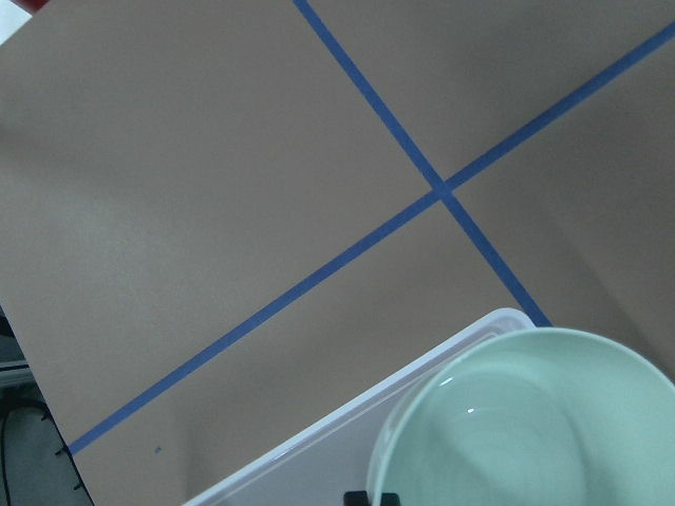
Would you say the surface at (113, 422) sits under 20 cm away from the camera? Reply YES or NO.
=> NO.
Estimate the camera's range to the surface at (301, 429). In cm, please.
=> About 38.8 cm.
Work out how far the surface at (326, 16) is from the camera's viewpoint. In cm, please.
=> About 42.3 cm.
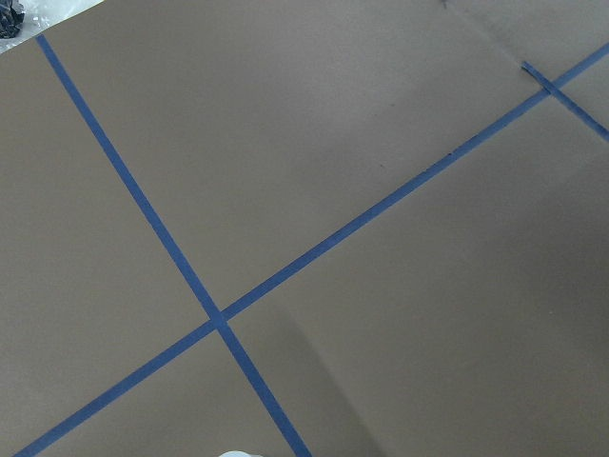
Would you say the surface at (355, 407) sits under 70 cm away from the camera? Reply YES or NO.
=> YES.
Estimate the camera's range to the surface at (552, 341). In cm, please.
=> About 35.9 cm.
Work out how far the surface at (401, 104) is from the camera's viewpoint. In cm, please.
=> About 45.0 cm.
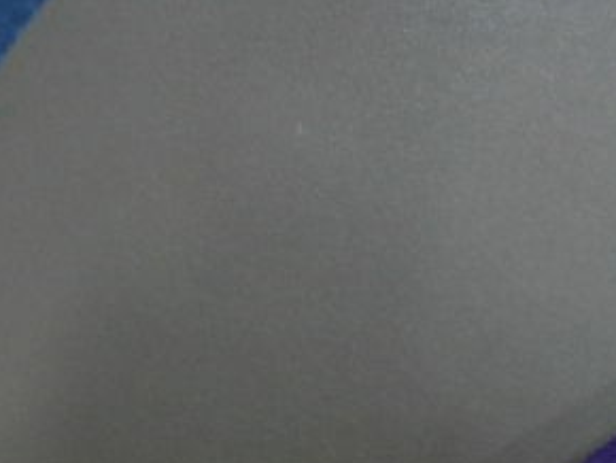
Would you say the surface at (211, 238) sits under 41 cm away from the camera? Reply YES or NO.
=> YES.
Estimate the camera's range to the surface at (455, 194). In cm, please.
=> About 19.0 cm.
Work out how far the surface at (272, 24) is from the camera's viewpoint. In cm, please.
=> About 19.0 cm.
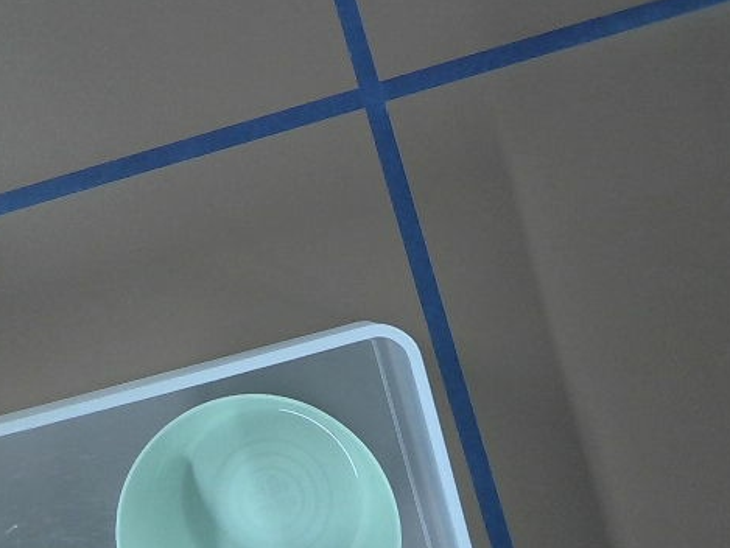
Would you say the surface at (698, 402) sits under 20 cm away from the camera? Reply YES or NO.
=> NO.
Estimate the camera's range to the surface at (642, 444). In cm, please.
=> About 35.0 cm.
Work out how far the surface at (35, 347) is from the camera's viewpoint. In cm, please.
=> About 34.6 cm.
